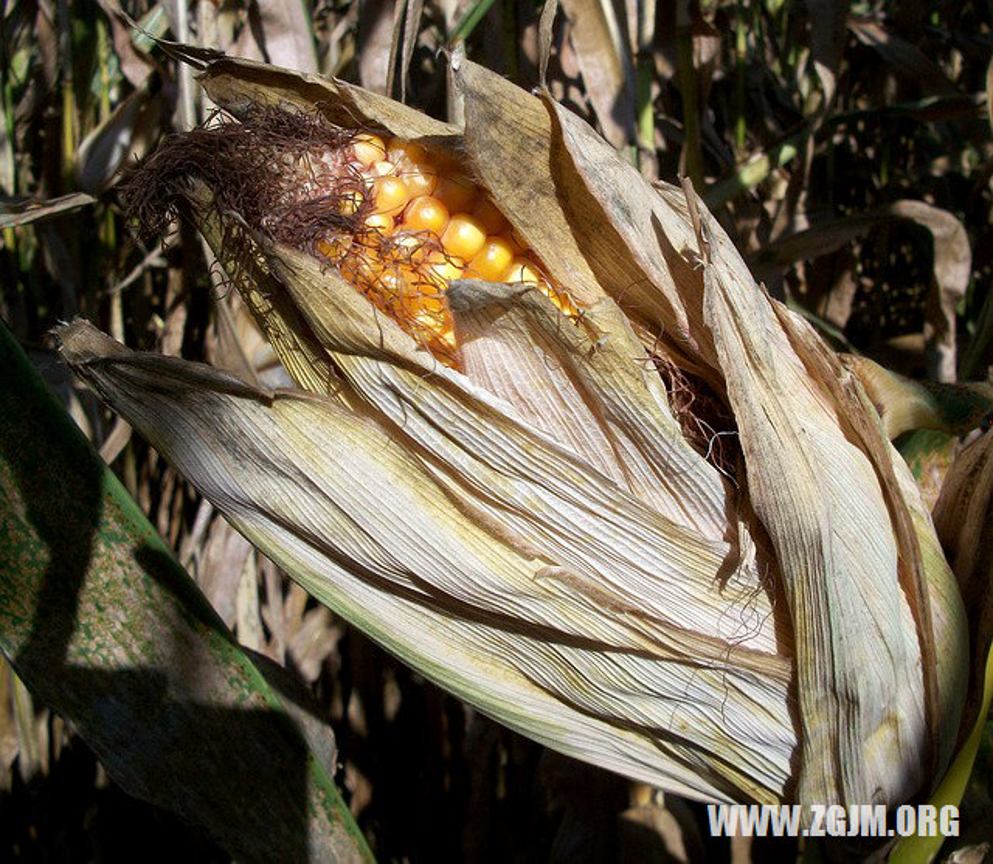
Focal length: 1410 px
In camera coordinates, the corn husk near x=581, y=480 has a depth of 315 mm.
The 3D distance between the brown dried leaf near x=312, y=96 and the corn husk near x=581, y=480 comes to 111 mm.
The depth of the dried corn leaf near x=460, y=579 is 323 mm.
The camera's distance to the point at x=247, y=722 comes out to 354 mm.
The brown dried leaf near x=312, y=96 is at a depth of 333 mm.
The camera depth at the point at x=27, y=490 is 335 mm.
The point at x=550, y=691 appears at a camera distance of 345 mm.
